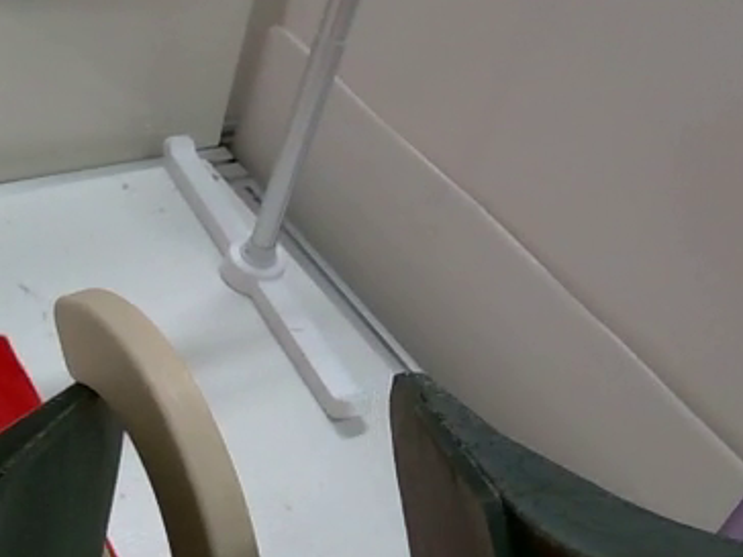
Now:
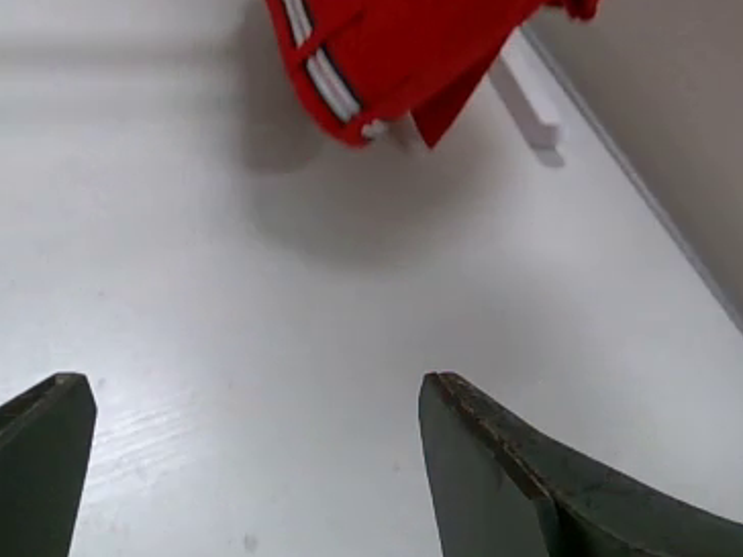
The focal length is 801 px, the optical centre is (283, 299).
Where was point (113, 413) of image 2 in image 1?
out of view
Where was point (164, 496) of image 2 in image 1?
out of view
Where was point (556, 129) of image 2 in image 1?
[354, 397]
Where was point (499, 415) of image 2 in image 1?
on the gripper
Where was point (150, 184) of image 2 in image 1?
out of view
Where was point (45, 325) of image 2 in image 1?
out of view
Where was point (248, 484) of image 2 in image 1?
out of view
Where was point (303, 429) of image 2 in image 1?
out of view
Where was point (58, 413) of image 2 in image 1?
on the gripper
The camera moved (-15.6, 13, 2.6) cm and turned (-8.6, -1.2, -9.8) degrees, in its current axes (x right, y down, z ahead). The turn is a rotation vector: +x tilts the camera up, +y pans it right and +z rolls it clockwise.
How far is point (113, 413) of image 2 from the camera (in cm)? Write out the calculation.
Match in image 1: out of view, so can't triangulate
Depth ~ 38.8 cm
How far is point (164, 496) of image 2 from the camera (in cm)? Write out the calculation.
Match in image 1: out of view, so can't triangulate
Depth ~ 37.6 cm
